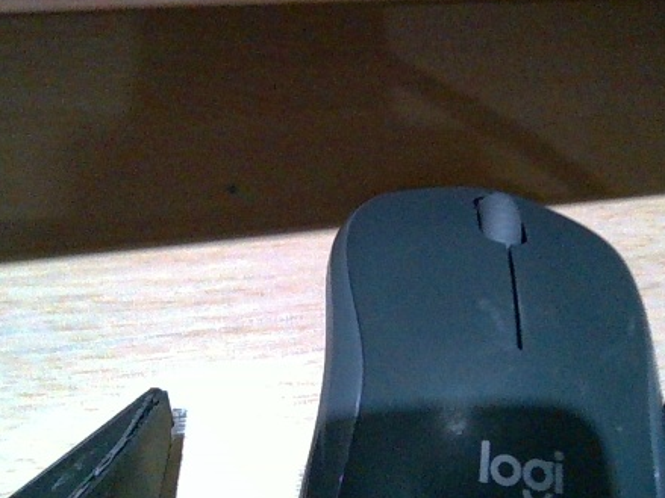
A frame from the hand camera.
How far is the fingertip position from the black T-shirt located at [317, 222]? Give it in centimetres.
There isn't a black T-shirt in this view.
